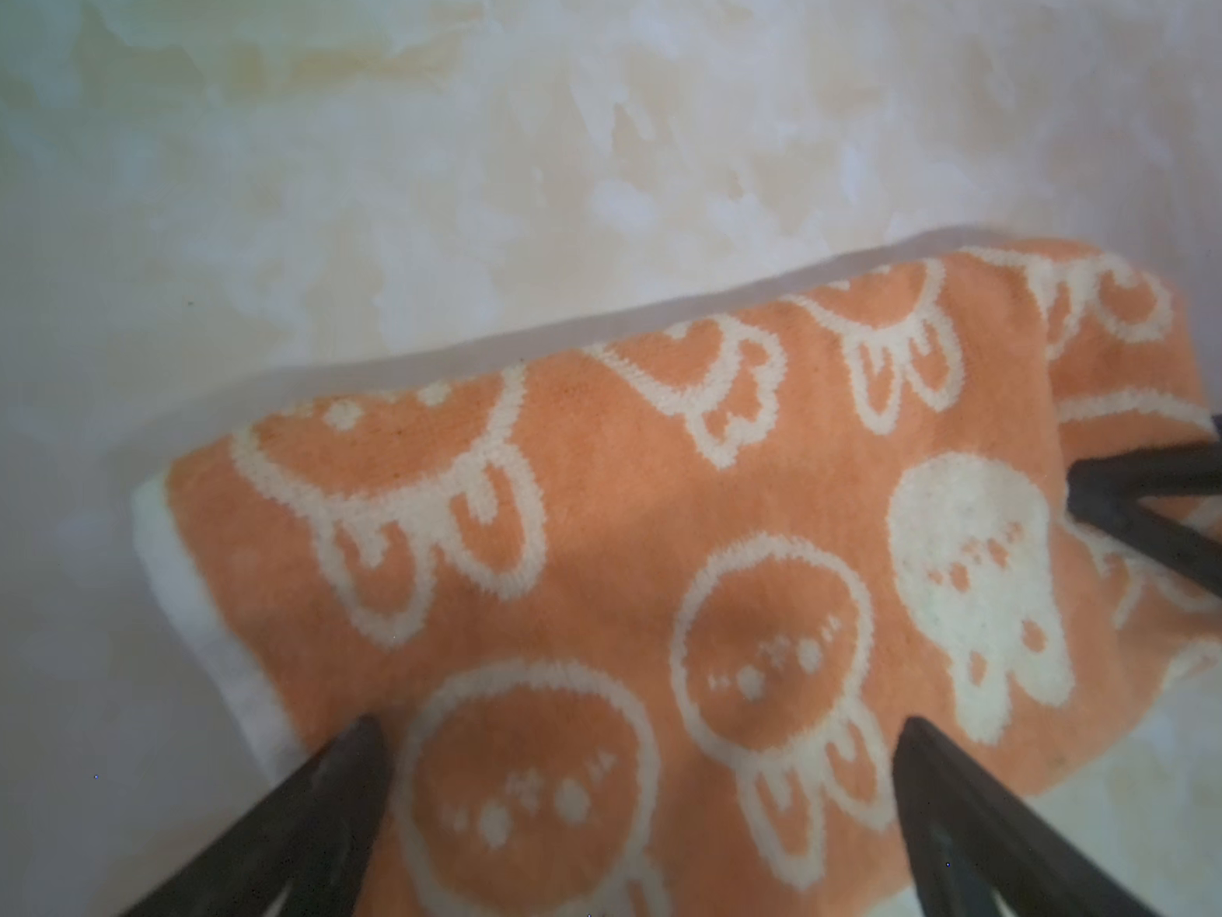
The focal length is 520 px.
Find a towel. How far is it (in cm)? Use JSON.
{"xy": [641, 565], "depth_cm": 10.7}
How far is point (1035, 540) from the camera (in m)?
0.139
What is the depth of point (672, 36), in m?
0.148
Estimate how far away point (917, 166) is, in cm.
17.0
